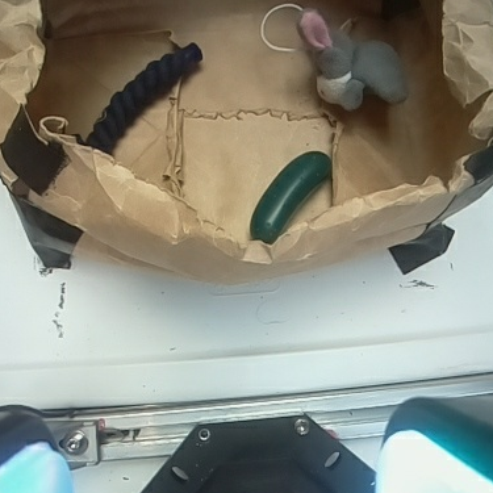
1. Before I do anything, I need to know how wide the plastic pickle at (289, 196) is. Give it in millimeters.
roughly 24 millimeters
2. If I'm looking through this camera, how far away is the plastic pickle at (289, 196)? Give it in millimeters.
roughly 266 millimeters
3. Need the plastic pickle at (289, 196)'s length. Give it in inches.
roughly 2.8 inches
